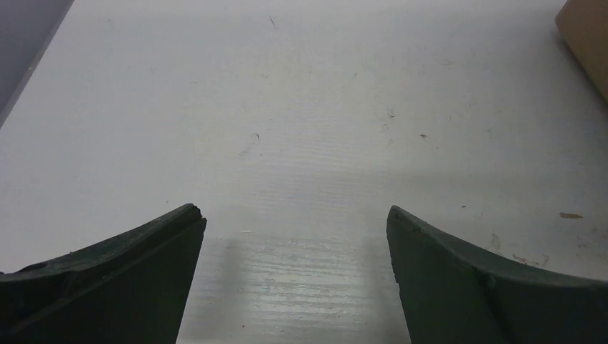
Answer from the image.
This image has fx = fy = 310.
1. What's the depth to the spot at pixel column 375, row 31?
0.257 meters.
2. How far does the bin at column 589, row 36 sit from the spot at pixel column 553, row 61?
0.023 meters.
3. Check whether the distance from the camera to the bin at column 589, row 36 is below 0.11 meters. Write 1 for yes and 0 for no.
0
